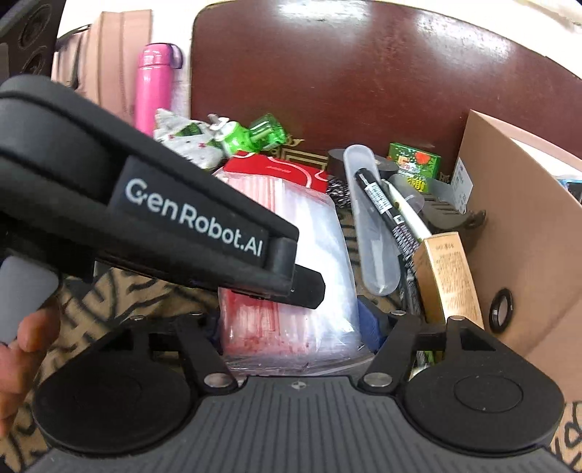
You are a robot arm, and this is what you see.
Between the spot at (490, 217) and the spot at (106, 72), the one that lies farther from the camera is the spot at (106, 72).
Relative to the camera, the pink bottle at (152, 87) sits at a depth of 14 inches.
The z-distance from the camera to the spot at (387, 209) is 7 inches.
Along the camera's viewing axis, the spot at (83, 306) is 6 inches out.
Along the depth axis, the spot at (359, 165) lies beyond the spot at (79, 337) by 4 inches.
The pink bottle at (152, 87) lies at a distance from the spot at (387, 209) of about 16 inches.
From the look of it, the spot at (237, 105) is 14 inches from the camera.
